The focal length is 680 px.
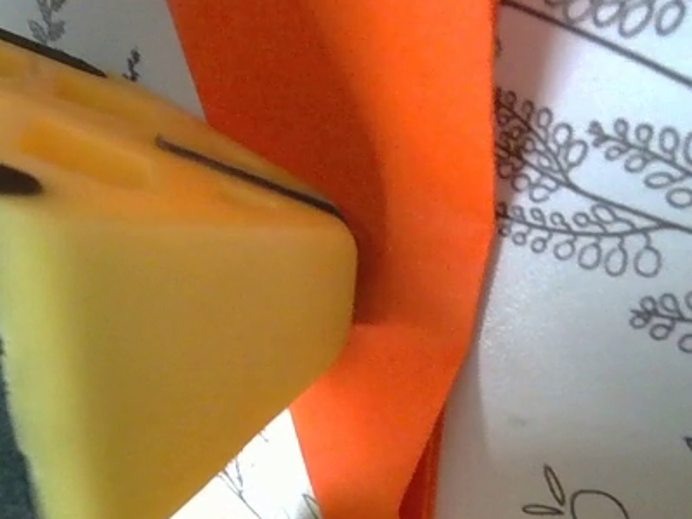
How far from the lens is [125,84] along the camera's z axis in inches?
3.32

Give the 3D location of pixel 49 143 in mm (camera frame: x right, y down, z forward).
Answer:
(-24, -9, 53)

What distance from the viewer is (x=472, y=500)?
0.074 metres

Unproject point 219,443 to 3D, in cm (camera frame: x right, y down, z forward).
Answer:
(-1.1, 1.6, 5.8)

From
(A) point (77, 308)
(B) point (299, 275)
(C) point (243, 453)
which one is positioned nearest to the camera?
(A) point (77, 308)

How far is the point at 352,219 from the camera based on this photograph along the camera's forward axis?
74 millimetres

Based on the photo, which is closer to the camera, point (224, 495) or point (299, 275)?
point (299, 275)

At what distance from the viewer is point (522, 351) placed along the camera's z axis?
0.222 ft

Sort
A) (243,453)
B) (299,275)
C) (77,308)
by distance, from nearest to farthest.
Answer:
(77,308)
(299,275)
(243,453)

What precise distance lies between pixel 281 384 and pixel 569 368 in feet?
0.089

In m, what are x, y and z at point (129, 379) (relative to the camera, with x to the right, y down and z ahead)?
(-0.015, 0.008, 0.045)

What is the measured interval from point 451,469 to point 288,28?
0.051 metres

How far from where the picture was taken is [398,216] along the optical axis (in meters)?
0.071

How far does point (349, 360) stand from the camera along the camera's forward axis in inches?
3.07

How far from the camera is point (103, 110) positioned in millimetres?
68

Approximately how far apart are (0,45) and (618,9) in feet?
0.200

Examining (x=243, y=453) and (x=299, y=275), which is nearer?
(x=299, y=275)

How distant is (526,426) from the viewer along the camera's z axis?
0.226 ft

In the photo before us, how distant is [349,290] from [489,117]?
0.070ft

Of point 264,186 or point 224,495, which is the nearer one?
point 264,186

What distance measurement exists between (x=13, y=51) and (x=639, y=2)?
2.42 inches

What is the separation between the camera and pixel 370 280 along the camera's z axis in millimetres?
75

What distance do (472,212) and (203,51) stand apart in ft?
0.125
